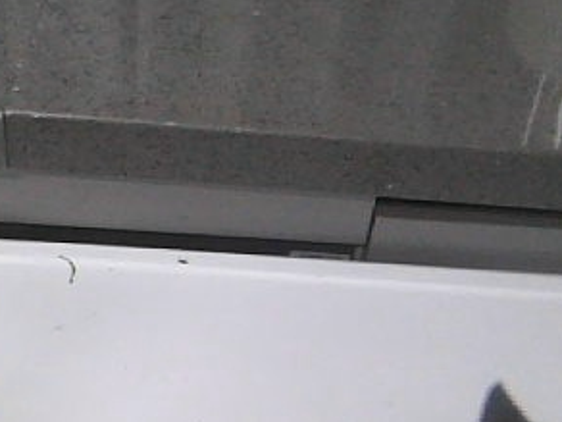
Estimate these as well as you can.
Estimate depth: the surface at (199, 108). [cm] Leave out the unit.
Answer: 55.9
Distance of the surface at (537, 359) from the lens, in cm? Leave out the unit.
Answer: 55.8
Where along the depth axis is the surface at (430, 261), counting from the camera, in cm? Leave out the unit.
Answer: 62.3
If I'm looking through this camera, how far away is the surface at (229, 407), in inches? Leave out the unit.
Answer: 19.5
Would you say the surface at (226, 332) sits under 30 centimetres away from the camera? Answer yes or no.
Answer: no
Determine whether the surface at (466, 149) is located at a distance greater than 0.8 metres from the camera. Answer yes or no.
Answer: no
